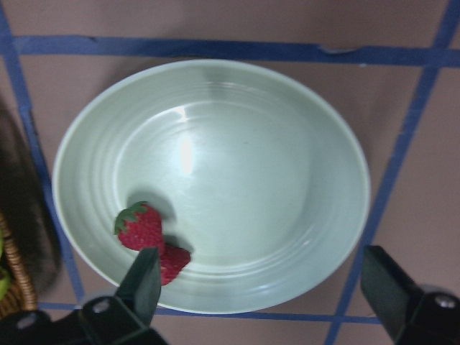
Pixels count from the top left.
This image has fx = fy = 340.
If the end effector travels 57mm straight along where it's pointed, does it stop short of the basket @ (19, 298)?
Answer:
Yes.
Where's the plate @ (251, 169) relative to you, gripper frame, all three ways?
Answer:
3mm to the left, 27mm up and 66mm forward, relative to the hand.
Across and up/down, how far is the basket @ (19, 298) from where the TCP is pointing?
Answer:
Jog 182mm to the left and 81mm down.
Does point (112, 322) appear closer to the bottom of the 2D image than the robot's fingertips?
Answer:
Yes.
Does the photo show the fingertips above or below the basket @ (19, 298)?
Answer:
The fingertips appear above the basket @ (19, 298) in the photo.
